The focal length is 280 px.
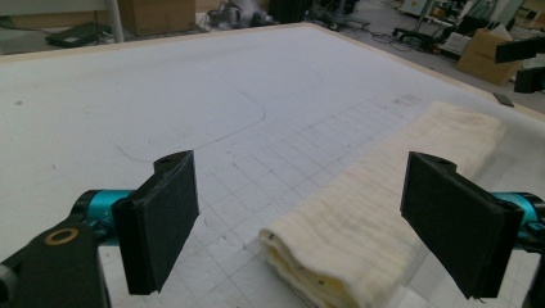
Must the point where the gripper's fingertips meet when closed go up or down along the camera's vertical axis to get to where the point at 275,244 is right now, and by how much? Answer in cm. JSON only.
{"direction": "down", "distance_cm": 4.2}

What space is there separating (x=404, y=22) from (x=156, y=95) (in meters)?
4.24

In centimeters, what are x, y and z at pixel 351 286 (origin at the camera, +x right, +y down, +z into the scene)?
(3.7, 6.3, 13.1)

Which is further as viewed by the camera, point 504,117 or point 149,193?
point 504,117

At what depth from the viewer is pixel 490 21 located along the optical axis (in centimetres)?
274.2

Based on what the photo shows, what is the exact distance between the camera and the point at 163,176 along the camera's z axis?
7.9 centimetres

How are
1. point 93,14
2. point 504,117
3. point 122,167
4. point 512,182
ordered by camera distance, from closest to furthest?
point 122,167, point 512,182, point 504,117, point 93,14

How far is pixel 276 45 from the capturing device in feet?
1.55

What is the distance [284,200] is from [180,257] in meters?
0.08

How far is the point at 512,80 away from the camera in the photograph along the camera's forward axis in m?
2.61

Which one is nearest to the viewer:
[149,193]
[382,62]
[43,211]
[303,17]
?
[149,193]

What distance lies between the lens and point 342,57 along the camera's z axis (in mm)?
479

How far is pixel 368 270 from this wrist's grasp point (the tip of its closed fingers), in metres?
0.07

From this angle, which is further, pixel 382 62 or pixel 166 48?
pixel 382 62

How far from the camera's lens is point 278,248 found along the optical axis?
0.500 ft

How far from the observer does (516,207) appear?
0.200ft

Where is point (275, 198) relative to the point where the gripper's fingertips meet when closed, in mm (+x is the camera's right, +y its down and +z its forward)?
(-7, 25, 91)

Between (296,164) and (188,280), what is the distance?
12.4cm

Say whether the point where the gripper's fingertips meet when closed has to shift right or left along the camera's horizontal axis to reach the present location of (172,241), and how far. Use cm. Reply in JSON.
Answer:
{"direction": "left", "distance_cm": 3.7}

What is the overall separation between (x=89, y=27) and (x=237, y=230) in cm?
240.1

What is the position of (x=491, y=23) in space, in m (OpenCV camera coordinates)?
(2.172, -1.297, 2.749)

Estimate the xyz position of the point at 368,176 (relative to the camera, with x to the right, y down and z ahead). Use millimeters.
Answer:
(71, 17, 208)

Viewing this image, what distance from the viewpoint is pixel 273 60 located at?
0.41 meters

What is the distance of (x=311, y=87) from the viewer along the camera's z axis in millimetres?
361

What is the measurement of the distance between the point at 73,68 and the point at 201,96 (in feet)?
0.48

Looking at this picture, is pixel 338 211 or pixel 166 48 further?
pixel 166 48

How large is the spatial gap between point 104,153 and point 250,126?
12.5 cm
